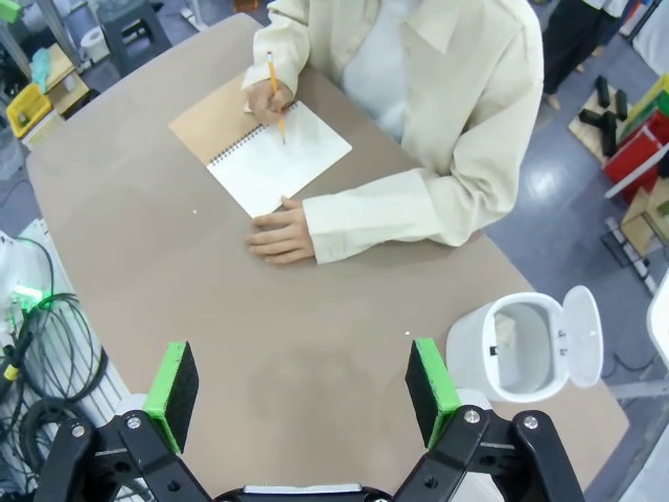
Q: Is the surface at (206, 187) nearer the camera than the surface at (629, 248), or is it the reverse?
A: surface at (206, 187)
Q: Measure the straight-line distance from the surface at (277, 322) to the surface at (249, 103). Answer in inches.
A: 14.0
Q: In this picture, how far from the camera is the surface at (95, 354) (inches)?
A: 25.0
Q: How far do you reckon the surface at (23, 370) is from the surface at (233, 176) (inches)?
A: 24.5
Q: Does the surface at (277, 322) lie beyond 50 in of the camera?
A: nope
